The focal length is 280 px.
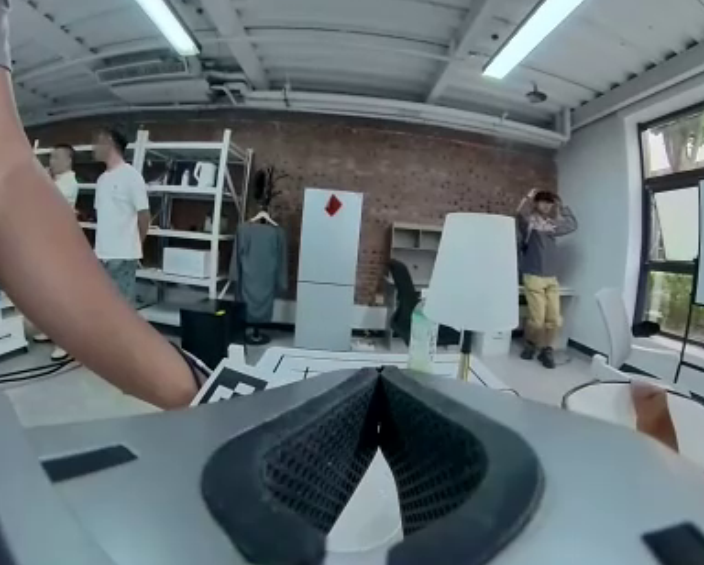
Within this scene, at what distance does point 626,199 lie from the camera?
6.225 feet

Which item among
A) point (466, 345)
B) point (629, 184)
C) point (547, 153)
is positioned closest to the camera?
point (466, 345)

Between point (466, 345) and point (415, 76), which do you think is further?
point (415, 76)

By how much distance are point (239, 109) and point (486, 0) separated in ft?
8.991

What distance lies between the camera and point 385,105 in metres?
2.422

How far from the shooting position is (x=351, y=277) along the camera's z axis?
2.602 meters

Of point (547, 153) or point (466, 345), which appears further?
point (547, 153)

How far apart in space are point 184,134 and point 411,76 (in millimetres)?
2704

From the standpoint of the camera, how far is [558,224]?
2.364 m

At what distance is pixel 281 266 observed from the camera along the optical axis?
268.6 cm

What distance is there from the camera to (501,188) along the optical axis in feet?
9.455

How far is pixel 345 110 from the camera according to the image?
2547 mm

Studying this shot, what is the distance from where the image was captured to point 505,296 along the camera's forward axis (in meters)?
0.403

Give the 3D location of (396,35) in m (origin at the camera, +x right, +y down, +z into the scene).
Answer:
(0.343, -2.059, 1.753)

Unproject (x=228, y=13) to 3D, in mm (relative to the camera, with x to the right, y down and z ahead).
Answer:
(-1031, -2010, 1464)

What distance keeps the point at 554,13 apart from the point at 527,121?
7.554ft

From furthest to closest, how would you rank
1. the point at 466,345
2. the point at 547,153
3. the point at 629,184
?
1. the point at 547,153
2. the point at 629,184
3. the point at 466,345

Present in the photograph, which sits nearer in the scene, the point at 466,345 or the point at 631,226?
the point at 466,345

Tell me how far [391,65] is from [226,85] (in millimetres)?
1707

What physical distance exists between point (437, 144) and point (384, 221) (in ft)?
3.595

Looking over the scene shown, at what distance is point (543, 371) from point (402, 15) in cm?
336.4

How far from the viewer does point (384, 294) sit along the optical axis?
3.109 metres

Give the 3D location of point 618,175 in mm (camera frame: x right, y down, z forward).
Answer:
(2703, -989, 1936)
